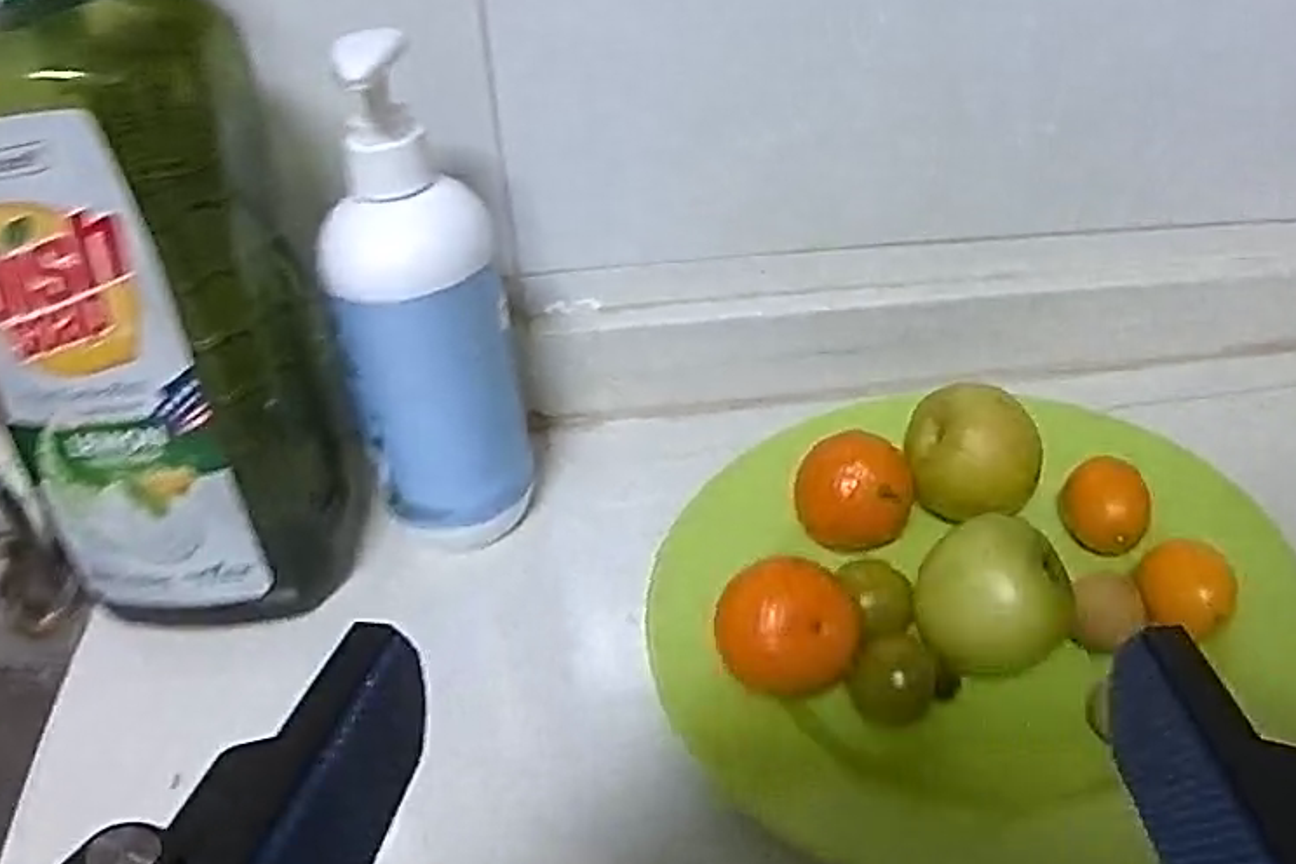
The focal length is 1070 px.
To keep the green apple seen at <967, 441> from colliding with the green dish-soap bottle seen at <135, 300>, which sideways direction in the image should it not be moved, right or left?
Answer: left
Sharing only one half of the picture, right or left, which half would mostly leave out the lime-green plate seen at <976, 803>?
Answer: left
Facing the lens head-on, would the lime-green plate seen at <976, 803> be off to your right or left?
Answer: left
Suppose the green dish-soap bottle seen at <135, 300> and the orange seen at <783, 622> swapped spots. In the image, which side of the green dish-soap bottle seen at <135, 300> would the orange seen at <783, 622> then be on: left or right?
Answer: left
